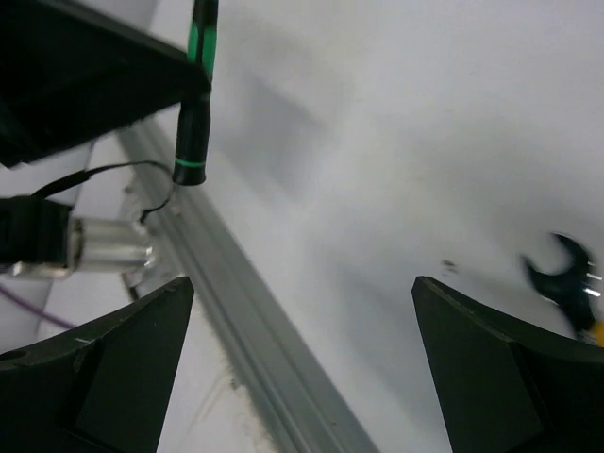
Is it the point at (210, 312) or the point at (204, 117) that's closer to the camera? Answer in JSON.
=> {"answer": "point at (204, 117)"}
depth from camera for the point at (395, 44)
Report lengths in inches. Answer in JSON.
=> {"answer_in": 9.3}
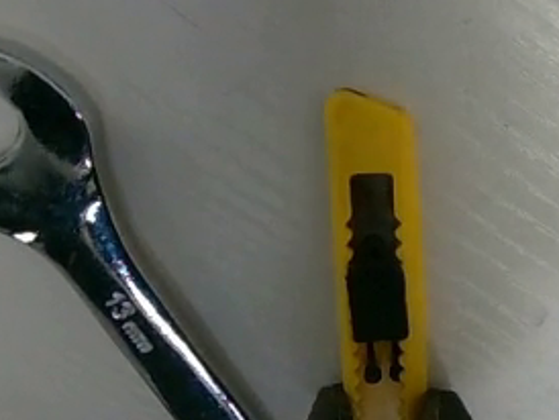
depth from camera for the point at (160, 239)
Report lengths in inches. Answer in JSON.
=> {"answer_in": 5.4}
